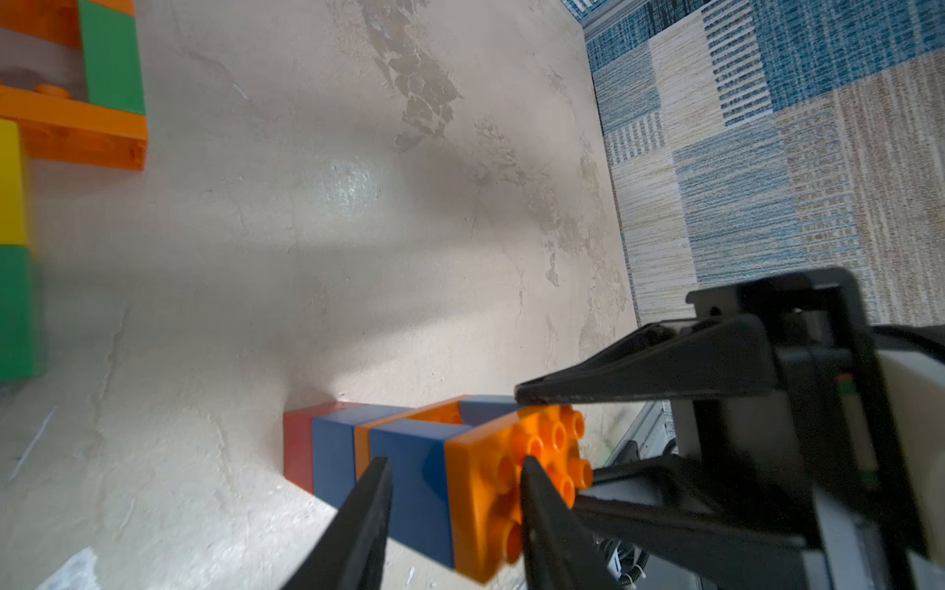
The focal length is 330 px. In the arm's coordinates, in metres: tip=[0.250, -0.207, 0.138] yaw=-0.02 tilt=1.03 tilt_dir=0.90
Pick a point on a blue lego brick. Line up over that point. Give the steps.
Blue lego brick: at (408, 441)
Going straight down, the gripper lands at: (457, 472)
Error right in the image ≈ -0.006 m
Error up in the image ≈ 0.008 m
Image right, in the arm's axes = (cos(yaw), sin(yaw)) = (cos(-0.02), sin(-0.02)) = (1.000, -0.020)
Image up, in the arm's axes = (-sin(yaw), cos(yaw)) = (0.020, 1.000)
Move = error right · image right + error up · image up = -0.006 · (1.000, -0.020) + 0.008 · (0.020, 1.000) = (-0.006, 0.008) m
Target = tip + move = (0.250, -0.207) + (-0.006, 0.008) = (0.244, -0.199) m
Length of the move = √((-0.006)² + 0.008²) = 0.010 m
Already lined up (within 0.02 m)? 0.010 < 0.02, so yes
